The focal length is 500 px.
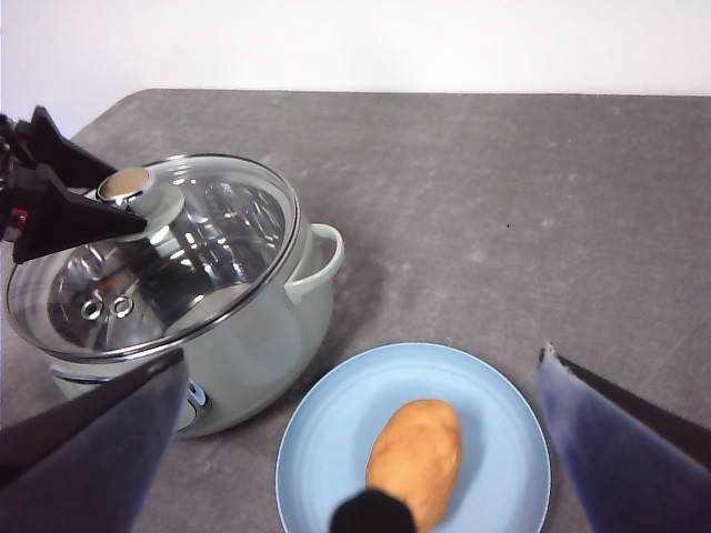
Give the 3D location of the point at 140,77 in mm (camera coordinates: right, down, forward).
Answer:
(-432, -363, 972)

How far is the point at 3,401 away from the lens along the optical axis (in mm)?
505

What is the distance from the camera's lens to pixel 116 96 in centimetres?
103.0

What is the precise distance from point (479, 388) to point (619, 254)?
0.208 metres

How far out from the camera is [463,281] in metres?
0.511

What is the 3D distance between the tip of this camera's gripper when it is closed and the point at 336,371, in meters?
0.308

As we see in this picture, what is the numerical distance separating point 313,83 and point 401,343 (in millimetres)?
554

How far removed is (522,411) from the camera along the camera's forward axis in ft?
1.272

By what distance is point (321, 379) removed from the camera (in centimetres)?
42.9

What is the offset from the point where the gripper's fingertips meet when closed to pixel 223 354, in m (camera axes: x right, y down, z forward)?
(-0.102, 0.039, 0.229)

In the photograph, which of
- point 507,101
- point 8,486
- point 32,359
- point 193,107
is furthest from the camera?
point 193,107

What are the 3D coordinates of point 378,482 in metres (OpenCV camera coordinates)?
(0.009, 0.146, 0.336)

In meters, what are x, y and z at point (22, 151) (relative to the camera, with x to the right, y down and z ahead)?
(-0.243, -0.081, 0.357)

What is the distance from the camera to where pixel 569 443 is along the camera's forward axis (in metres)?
0.115

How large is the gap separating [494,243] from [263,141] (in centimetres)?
41.4

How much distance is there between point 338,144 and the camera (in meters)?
0.728

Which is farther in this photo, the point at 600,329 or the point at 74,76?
the point at 74,76

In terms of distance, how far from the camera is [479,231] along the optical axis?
555mm

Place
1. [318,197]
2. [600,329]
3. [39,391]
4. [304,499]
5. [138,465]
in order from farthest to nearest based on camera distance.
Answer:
[318,197]
[39,391]
[600,329]
[304,499]
[138,465]

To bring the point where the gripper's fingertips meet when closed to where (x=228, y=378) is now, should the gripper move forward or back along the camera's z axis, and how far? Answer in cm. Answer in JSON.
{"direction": "forward", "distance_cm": 24.3}

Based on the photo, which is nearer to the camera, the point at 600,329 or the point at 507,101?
the point at 600,329

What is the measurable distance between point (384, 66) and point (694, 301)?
54.8 cm

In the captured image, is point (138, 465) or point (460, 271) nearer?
point (138, 465)

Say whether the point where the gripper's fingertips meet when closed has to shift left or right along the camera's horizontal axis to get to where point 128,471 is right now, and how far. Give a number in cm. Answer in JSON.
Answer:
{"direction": "left", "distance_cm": 4.7}

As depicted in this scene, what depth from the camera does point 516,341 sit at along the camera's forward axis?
45.1 centimetres

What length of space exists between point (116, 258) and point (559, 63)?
23.95 inches

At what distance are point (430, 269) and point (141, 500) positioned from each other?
1.445 ft
